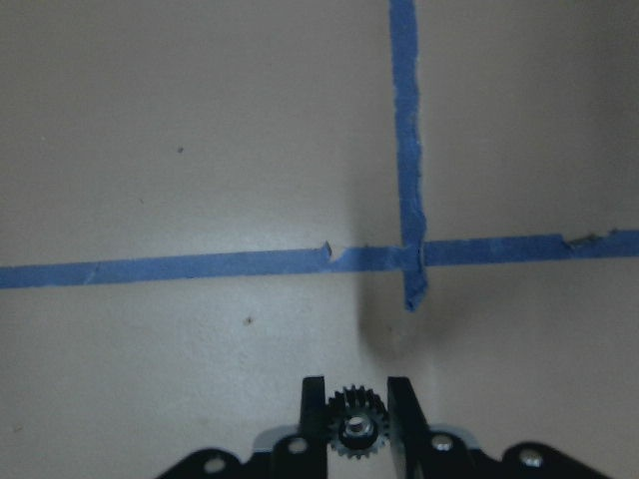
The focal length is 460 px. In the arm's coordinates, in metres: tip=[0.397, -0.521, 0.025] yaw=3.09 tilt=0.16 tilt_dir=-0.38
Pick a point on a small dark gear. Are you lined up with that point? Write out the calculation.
Small dark gear: pixel (357, 424)
Spot straight below the gripper: (355, 406)
Error right in the picture ≈ 0.002 m
Error up in the picture ≈ -0.002 m
Picture right, in the arm's axes = (cos(yaw), sin(yaw)) = (cos(3.09), sin(3.09)) = (-0.999, 0.052)
Picture up, in the arm's axes = (-sin(yaw), cos(yaw)) = (-0.052, -0.999)
Move = error right × picture right + error up × picture up = 0.002 × (-0.999, 0.052) + (-0.002) × (-0.052, -0.999) = (-0.002, 0.002) m
Goal = tip + move = (0.397, -0.521) + (-0.002, 0.002) = (0.395, -0.519) m
Length of the move = √((-0.002)² + 0.002²) = 0.003 m
Lined up (within 0.02 m)? 0.003 < 0.02, so yes
